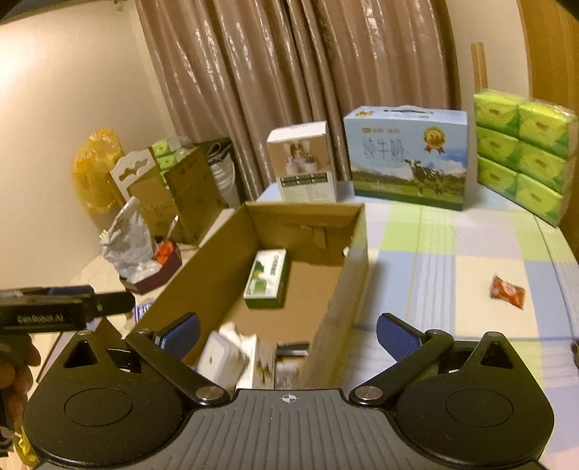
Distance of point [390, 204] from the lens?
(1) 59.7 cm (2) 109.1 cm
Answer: 1
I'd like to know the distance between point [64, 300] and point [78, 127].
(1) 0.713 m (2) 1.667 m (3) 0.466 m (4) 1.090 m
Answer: 2
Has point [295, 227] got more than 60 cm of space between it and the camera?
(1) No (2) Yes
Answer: 1
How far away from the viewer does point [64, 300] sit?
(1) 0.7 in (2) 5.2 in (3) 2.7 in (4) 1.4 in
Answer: 2
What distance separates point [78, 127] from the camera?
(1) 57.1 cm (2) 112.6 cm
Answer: 2
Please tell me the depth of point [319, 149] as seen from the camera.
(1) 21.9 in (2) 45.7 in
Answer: 1
